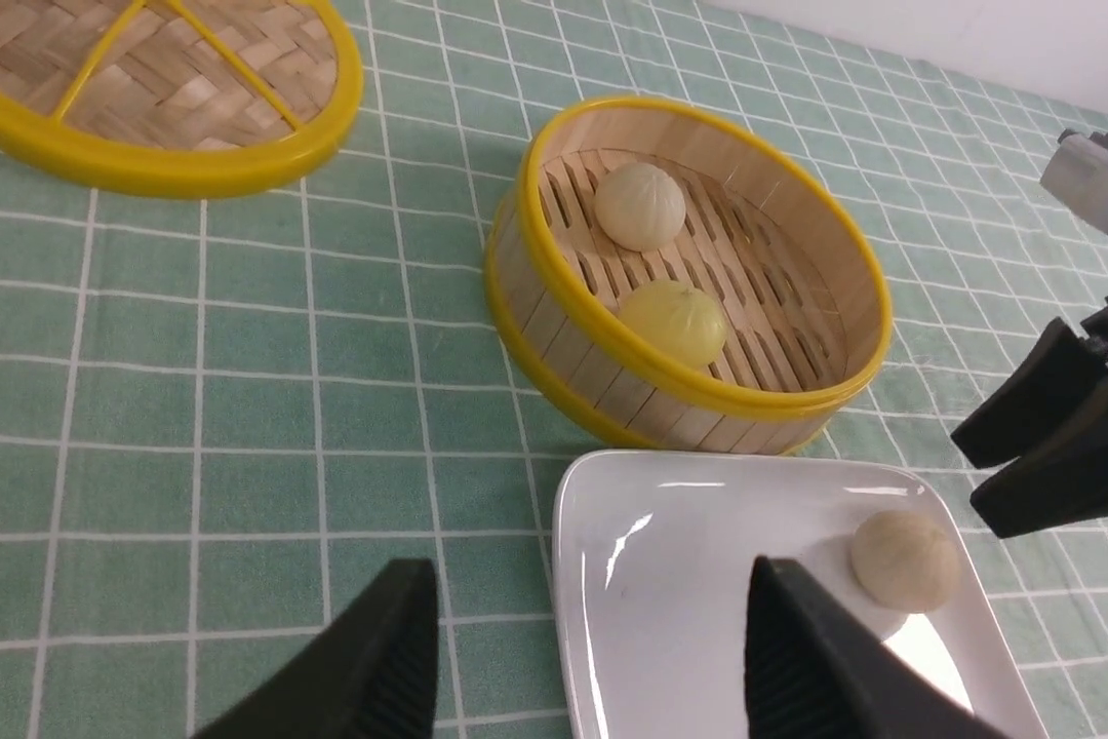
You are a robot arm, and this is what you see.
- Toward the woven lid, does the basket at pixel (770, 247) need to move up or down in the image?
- Up
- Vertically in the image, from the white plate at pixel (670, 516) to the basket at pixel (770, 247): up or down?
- Up
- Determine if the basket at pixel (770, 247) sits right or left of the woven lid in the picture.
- Right
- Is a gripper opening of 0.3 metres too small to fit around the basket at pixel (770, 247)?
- Nope
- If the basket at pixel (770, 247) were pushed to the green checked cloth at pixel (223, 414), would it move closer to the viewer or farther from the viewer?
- Closer
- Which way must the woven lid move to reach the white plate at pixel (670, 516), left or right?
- Right
